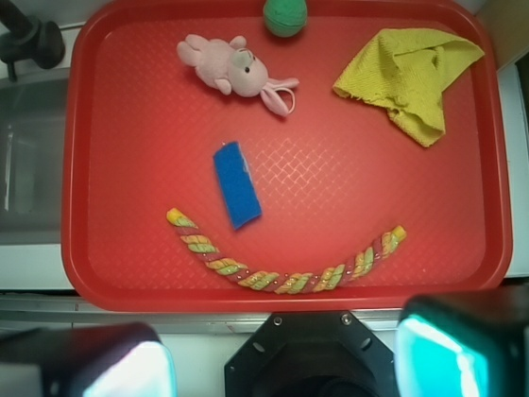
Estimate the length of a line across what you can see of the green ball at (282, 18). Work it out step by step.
Real span: about 3.9 cm
Opposite edges: (264, 18), (306, 18)
Span in pixels = 306 - 264 = 42 px
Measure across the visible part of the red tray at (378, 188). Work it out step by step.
Real span: about 40.9 cm
Opposite edges: (64, 156), (504, 156)
Span in pixels = 504 - 64 = 440 px
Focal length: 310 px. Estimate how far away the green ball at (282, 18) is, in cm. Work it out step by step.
Distance = focal length * real span / span in pixels = 310 * 3.9 / 42 = 28.8 cm
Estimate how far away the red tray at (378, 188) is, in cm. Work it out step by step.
Distance = focal length * real span / span in pixels = 310 * 40.9 / 440 = 28.8 cm
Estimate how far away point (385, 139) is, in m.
0.296
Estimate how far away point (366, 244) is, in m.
0.291
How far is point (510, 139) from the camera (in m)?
0.304
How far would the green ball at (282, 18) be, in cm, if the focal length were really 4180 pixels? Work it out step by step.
Distance = focal length * real span / span in pixels = 4180 * 3.9 / 42 = 388.1 cm
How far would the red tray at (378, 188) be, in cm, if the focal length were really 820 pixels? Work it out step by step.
Distance = focal length * real span / span in pixels = 820 * 40.9 / 440 = 76.2 cm
